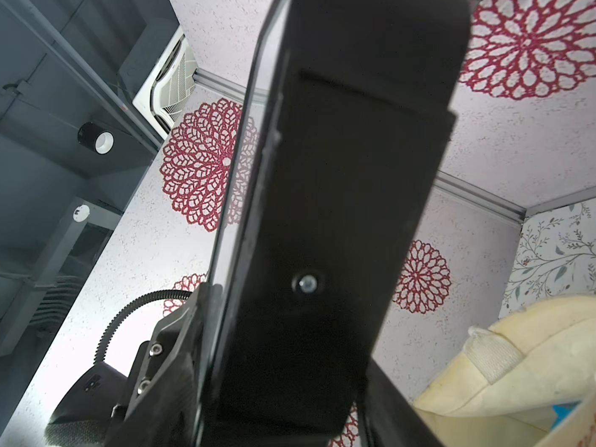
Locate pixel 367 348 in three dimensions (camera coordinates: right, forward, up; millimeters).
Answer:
(19, 82, -32)

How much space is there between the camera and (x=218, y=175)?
0.774 metres

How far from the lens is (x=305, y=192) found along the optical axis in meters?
0.065

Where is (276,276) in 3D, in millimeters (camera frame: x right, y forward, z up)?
(-6, 70, -12)

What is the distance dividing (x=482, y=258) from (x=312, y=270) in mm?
827

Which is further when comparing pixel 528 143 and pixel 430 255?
pixel 430 255

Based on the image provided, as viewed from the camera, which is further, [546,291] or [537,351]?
[546,291]

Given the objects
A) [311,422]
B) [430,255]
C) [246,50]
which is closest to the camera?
[311,422]

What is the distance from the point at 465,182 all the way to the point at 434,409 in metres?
0.602

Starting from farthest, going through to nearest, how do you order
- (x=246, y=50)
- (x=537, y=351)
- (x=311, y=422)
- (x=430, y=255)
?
1. (x=430, y=255)
2. (x=246, y=50)
3. (x=537, y=351)
4. (x=311, y=422)

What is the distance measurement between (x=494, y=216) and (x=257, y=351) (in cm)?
87.1

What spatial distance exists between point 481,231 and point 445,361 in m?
0.314

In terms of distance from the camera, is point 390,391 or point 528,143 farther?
point 528,143

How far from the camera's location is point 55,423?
0.183 m

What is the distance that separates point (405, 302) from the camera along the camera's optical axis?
2.412 feet

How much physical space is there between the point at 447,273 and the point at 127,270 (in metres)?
0.829

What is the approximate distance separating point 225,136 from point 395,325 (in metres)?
0.650

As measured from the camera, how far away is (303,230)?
2.68 inches

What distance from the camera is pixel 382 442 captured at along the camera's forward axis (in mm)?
77

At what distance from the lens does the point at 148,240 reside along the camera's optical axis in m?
0.738

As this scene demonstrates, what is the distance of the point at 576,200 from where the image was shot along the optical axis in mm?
602

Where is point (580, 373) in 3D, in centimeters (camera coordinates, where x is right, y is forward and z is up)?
(23.6, 26.5, -11.7)

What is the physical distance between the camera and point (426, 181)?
70 millimetres
